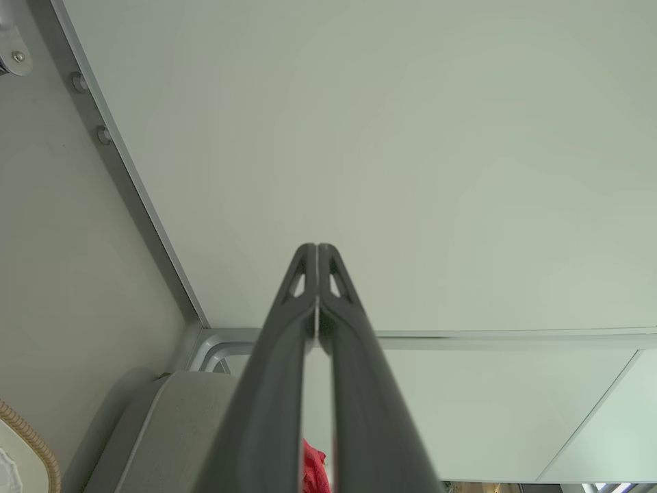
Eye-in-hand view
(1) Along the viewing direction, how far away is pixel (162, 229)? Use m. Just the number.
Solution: 0.725
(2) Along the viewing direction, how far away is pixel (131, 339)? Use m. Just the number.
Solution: 0.722
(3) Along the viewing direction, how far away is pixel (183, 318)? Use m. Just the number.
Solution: 0.946
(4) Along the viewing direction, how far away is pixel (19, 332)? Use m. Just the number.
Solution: 0.468
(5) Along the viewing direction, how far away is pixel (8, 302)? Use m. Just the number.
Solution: 0.453
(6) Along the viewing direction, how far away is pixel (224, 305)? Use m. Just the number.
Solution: 0.879
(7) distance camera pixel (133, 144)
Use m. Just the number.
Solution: 0.597
